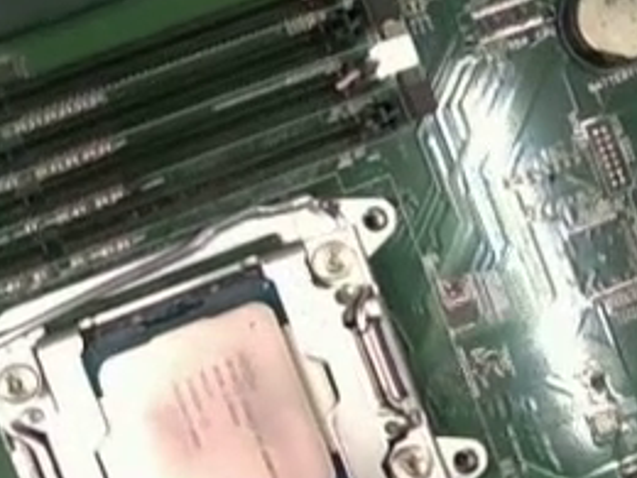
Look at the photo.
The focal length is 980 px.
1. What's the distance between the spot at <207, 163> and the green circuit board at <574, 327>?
Around 0.088 metres
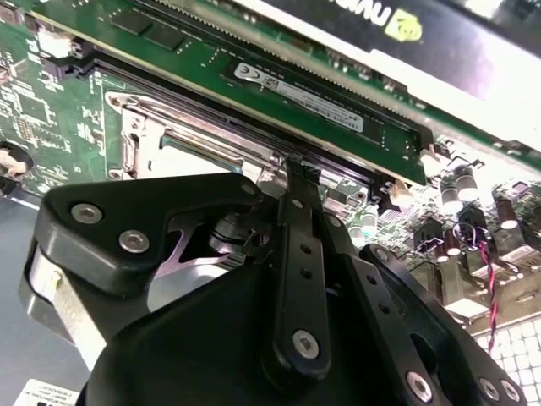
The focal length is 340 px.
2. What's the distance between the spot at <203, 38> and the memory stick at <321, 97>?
Around 0.047 metres
